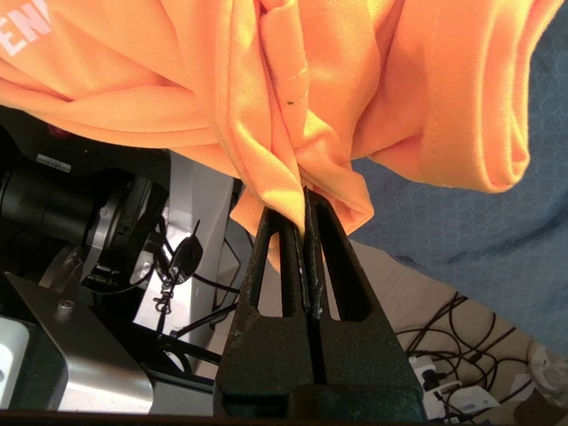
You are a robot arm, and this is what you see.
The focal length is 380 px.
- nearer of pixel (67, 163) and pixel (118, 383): pixel (118, 383)
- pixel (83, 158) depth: 52.0 cm
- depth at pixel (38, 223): 56.5 cm
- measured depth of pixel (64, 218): 56.7 cm
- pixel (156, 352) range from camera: 26.2 cm
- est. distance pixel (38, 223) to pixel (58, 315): 39.0 cm
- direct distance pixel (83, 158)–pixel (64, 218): 11.1 cm
